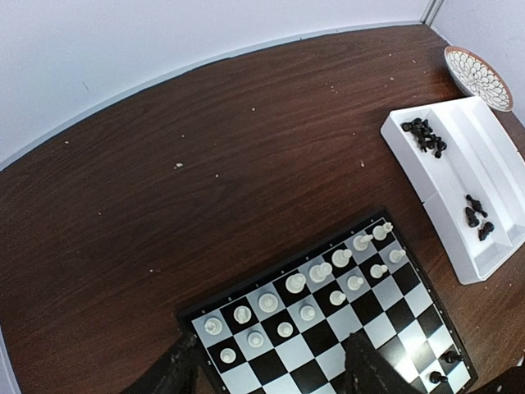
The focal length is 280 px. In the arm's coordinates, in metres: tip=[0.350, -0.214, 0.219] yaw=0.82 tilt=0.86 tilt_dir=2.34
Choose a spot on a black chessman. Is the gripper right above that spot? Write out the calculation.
Black chessman: pixel (487, 229)
Spot straight below the gripper: (260, 333)
Error right in the image ≈ 0.342 m
Error up in the image ≈ 0.117 m
Image right, in the arm's axes = (cos(yaw), sin(yaw)) = (cos(0.82), sin(0.82)) = (0.682, 0.731)
Image up, in the arm's axes = (-sin(yaw), cos(yaw)) = (-0.731, 0.682)
Move = error right * image right + error up * image up = 0.342 * (0.682, 0.731) + 0.117 * (-0.731, 0.682) = (0.148, 0.330) m
New position = tip + move = (0.350, -0.214) + (0.148, 0.330) = (0.498, 0.116) m
Length of the move = sqrt(0.148^2 + 0.330^2) = 0.362 m
Lined up (within 0.02 m)? 0.362 >= 0.02, so no
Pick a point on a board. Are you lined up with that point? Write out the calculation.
Board: pixel (396, 308)
Spot straight below the gripper: (260, 333)
Error right in the image ≈ 0.156 m
Error up in the image ≈ 0.020 m
Image right, in the arm's axes = (cos(yaw), sin(yaw)) = (cos(0.82), sin(0.82)) = (0.682, 0.731)
Image up, in the arm's axes = (-sin(yaw), cos(yaw)) = (-0.731, 0.682)
Move = error right * image right + error up * image up = 0.156 * (0.682, 0.731) + 0.020 * (-0.731, 0.682) = (0.092, 0.128) m
New position = tip + move = (0.350, -0.214) + (0.092, 0.128) = (0.442, -0.086) m
Length of the move = sqrt(0.092^2 + 0.128^2) = 0.158 m
Lined up (within 0.02 m)? 0.158 >= 0.02, so no
